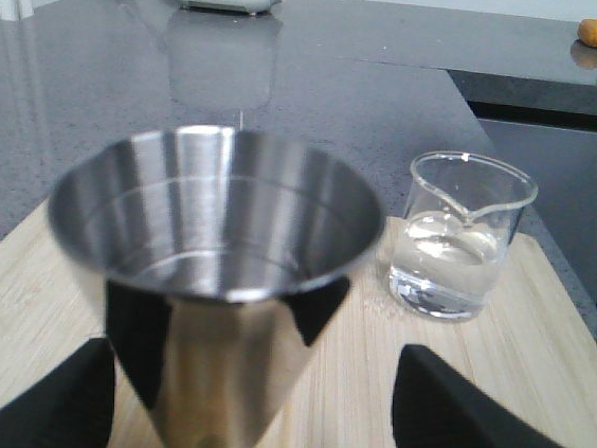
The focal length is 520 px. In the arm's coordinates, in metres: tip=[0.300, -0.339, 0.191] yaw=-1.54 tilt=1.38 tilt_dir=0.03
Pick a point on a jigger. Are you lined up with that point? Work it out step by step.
Jigger: at (221, 283)
Going straight down, the gripper lands at: (256, 377)
Error right in the image ≈ -0.008 m
Error up in the image ≈ 0.001 m
Image right, in the arm's axes = (cos(yaw), sin(yaw)) = (cos(-1.54), sin(-1.54)) = (0.031, -1.000)
Image up, in the arm's axes = (-sin(yaw), cos(yaw)) = (1.000, 0.031)
Move = error right × image right + error up × image up = -0.008 × (0.031, -1.000) + 0.001 × (1.000, 0.031) = (0.001, 0.008) m
Goal = tip + move = (0.300, -0.339) + (0.001, 0.008) = (0.301, -0.331) m
Length of the move = √(0.001² + 0.008²) = 0.008 m
Lined up (within 0.02 m)? 0.008 < 0.02, so yes
